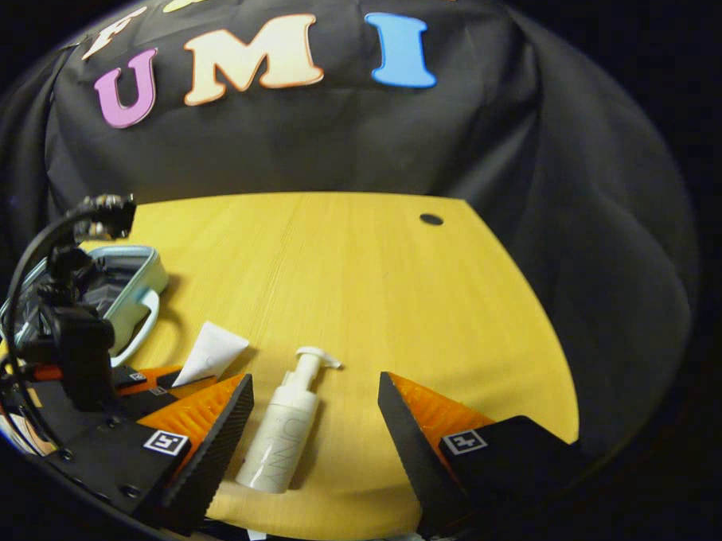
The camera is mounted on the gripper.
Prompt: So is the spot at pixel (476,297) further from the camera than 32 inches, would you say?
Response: No

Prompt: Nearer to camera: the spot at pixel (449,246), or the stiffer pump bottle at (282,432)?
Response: The stiffer pump bottle at (282,432)

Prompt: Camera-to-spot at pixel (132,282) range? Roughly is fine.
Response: About 9 inches

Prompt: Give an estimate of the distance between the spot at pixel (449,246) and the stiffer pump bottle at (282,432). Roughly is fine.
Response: About 18 inches

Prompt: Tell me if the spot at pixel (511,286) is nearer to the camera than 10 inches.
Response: No

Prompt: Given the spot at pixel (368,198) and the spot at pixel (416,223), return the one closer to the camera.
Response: The spot at pixel (416,223)

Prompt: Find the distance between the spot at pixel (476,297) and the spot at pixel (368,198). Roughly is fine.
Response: About 16 inches

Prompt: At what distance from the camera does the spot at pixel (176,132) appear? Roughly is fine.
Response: About 18 inches

